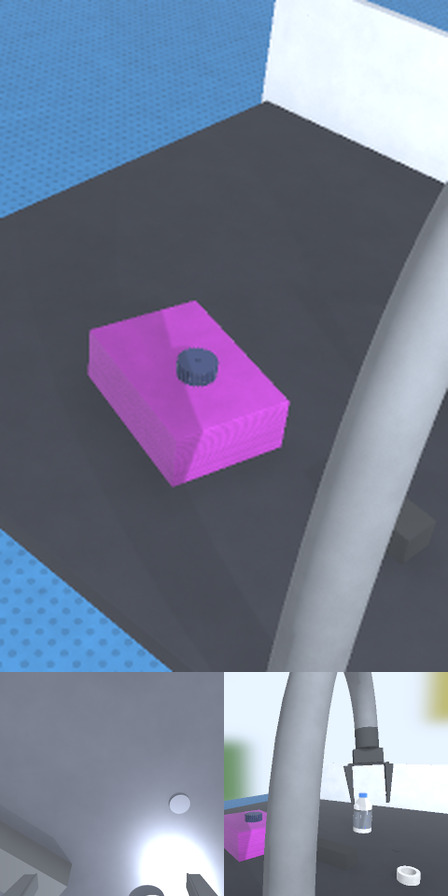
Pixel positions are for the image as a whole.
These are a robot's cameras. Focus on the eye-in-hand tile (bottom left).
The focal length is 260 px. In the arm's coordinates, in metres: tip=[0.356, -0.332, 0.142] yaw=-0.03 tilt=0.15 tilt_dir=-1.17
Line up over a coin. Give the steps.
Coin: at (180, 804)
Going straight down, the gripper lands at: (110, 796)
Gap right in the image ≈ 0.077 m
Gap up in the image ≈ -0.011 m
Image right, in the arm's axes = (cos(yaw), sin(yaw)) = (cos(-0.03), sin(-0.03)) = (1.000, -0.030)
Image up, in the arm's axes = (-sin(yaw), cos(yaw)) = (0.030, 1.000)
Move = gap right * image right + gap up * image up = 0.077 * (1.000, -0.030) + (-0.011) * (0.030, 1.000) = (0.077, -0.013) m
Goal = tip + move = (0.356, -0.332) + (0.077, -0.013) = (0.433, -0.345) m
Length of the move = sqrt(0.077^2 + (-0.013)^2) = 0.078 m
Lined up already (within 0.02 m)? 0.078 >= 0.02, so no
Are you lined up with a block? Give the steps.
Block: at (5, 856)
Going straight down, the gripper lands at: (110, 796)
Gap right in the image ≈ -0.108 m
Gap up in the image ≈ -0.045 m
Image right, in the arm's axes = (cos(yaw), sin(yaw)) = (cos(-0.03), sin(-0.03)) = (1.000, -0.030)
Image up, in the arm's axes = (-sin(yaw), cos(yaw)) = (0.030, 1.000)
Move = gap right * image right + gap up * image up = -0.108 * (1.000, -0.030) + (-0.045) * (0.030, 1.000) = (-0.109, -0.042) m
Goal = tip + move = (0.356, -0.332) + (-0.109, -0.042) = (0.247, -0.374) m
Length of the move = sqrt((-0.109)^2 + (-0.042)^2) = 0.117 m
Lined up (within 0.02 m)? 0.117 >= 0.02, so no
